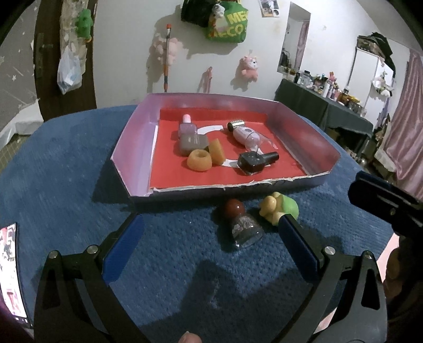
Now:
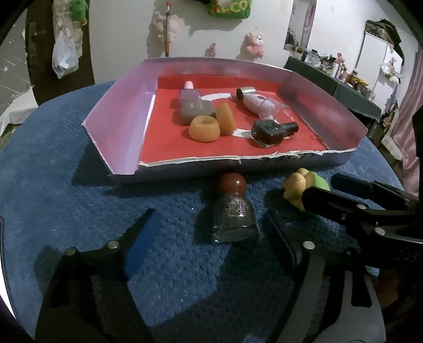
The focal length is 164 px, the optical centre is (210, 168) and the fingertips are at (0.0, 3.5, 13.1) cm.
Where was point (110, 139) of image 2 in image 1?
[127, 168]
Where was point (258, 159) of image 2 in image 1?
[238, 187]
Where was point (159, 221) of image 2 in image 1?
[166, 231]
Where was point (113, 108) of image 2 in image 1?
[129, 142]
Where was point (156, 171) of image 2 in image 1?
[165, 195]
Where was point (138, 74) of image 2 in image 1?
[144, 107]
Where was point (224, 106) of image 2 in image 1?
[215, 141]
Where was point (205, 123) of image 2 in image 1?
[200, 157]
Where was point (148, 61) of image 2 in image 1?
[152, 94]
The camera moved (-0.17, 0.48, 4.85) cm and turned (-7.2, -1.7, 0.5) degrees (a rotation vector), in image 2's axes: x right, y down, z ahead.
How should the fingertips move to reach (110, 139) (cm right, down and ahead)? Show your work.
Match in image 1: (127, 168)
Lens distortion: too large to triangulate
Depth ~ 12.1 cm
Right of the camera ~ -8.6 cm
Down from the camera ~ -2.6 cm
From the fingertips = (right, down, depth) - fingertips = (-8.6, -2.6, 12.1) - (0.0, 3.5, 13.1) = (-8.6, -6.1, -1.0) cm
Between the fingers? no
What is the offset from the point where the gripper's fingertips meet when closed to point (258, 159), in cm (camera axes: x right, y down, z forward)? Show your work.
Match in image 1: (238, 187)
Lens distortion: small
Without the rotation = (238, 187) rotated by (7.2, 1.7, -0.5) degrees = (243, 166)
Parallax in x = 243 - 258 = -15 px
Pixels from centre = 243 - 210 = 33 px
Depth = (focal length * move right - pixels from centre * move ahead) / parallax = (164 * (-0.17) - 33 * 4.85) / (-15) = (-27.88 - 160.05) / (-15) = -187.93 / (-15) = 12.5 cm
Right of the camera = (x - centre x) * depth / focal length = (258 - 210) * 12.5 / 164 = 3.7 cm
Down from the camera = (y - centre y) * depth / focal length = (159 - 168) * 12.5 / 164 = -0.7 cm
From the fingertips = (right, down, depth) - fingertips = (3.7, -0.7, 12.5) - (0.0, 3.5, 13.1) = (3.7, -4.2, -0.6) cm
Between the fingers? no
